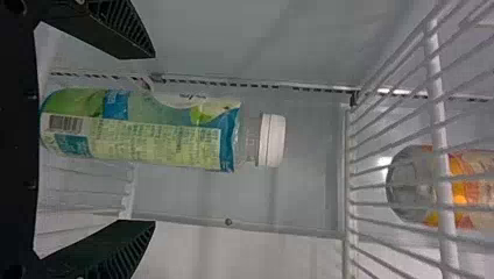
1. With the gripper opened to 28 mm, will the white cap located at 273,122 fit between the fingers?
yes
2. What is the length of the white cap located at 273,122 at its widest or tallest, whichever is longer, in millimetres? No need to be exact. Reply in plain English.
Best guess, 36 mm.
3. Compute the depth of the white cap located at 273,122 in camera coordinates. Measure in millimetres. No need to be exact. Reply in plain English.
Roughly 182 mm from the viewpoint.
